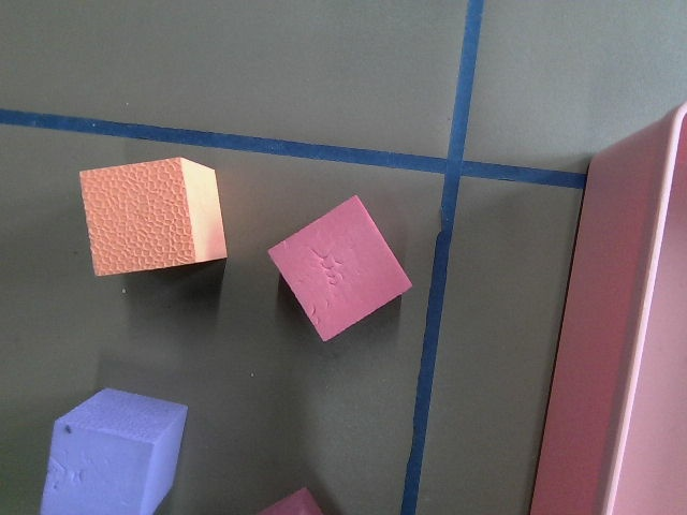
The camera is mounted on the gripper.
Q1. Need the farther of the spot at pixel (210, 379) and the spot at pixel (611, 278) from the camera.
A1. spot at pixel (210, 379)

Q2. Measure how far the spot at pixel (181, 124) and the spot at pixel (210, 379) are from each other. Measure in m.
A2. 0.175

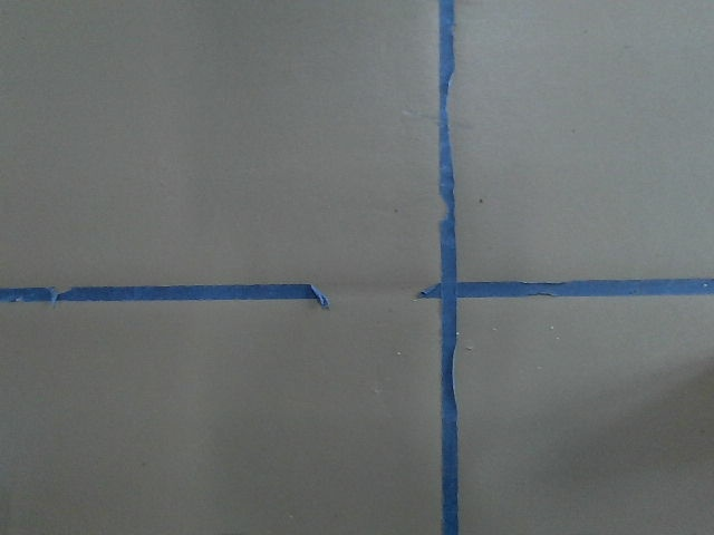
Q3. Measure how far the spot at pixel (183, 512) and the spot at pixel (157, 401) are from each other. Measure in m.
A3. 0.073

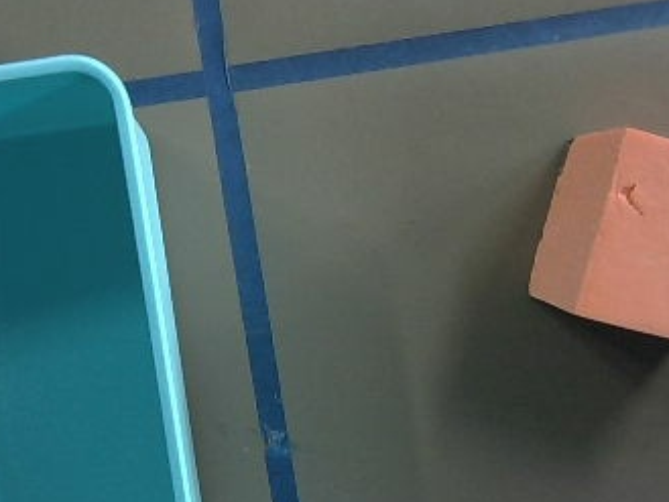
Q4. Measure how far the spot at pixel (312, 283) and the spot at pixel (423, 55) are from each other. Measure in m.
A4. 0.093

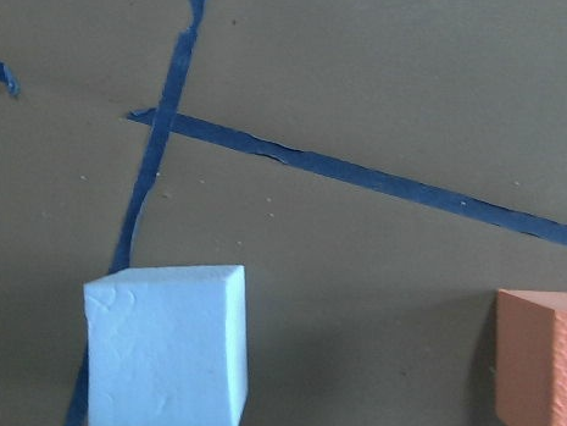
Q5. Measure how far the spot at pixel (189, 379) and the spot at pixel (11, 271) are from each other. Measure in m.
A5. 0.125

